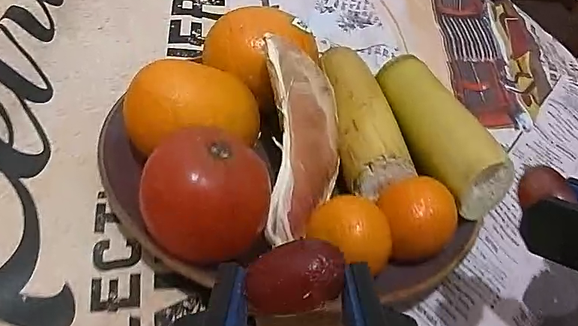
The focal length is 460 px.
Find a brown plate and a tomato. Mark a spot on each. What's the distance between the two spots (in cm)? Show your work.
Brown plate: at (402, 283), depth: about 17.4 cm
Tomato: at (206, 188), depth: about 15.1 cm
Gap across the image: about 8.1 cm
Depth gap = 17.4 - 15.1 = 2.3 cm
Straight-line distance = sqrt(gap across the image^2 + depth gap^2) = sqrt(8.1^2 + 2.3^2) = 8.4 cm
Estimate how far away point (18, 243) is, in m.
0.18
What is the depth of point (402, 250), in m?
0.18
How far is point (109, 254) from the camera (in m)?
0.19
